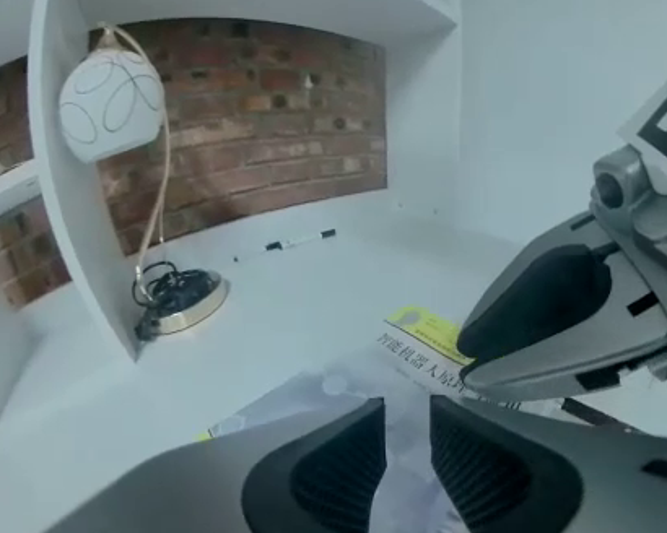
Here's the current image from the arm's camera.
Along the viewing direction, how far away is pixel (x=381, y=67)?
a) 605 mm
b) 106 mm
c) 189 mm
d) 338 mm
a)
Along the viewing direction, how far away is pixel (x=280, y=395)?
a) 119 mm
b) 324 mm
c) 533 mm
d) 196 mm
d)
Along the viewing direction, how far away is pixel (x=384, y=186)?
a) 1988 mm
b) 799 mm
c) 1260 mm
b)
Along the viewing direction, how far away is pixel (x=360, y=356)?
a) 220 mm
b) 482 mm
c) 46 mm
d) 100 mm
a)
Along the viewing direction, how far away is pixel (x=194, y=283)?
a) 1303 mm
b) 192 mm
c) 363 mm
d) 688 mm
c)
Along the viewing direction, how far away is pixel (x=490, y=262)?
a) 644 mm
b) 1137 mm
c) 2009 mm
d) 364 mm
d)
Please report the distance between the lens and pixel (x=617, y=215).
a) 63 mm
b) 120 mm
a)
